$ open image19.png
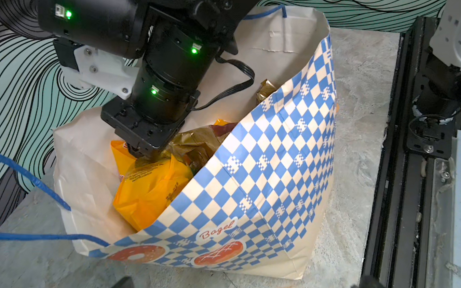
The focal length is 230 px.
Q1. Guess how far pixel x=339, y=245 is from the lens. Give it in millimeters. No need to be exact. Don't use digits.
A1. three hundred fifty-five millimetres

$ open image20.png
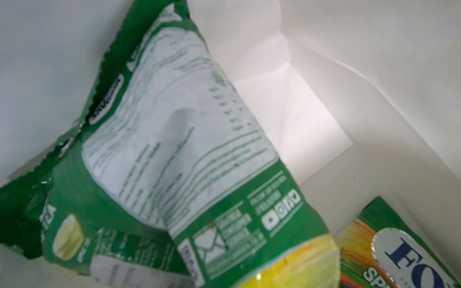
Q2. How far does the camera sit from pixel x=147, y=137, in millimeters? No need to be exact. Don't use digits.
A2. seventy-two millimetres

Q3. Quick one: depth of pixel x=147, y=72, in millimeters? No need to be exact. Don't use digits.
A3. seventy-three millimetres

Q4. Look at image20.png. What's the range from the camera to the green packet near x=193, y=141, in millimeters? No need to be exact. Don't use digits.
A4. sixty-seven millimetres

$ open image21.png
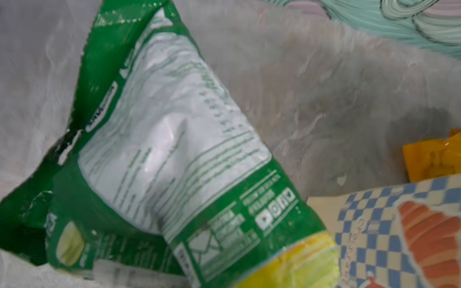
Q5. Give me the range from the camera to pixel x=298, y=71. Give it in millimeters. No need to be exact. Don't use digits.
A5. four hundred ten millimetres

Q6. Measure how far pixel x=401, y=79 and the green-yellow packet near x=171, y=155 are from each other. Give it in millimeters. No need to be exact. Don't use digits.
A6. five hundred sixty-four millimetres

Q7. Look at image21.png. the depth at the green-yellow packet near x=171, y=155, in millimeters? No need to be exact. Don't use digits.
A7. sixty-eight millimetres

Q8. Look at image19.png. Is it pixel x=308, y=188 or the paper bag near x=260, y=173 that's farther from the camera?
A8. pixel x=308, y=188

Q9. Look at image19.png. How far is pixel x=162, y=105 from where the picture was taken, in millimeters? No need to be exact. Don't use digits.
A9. two hundred thirty-three millimetres

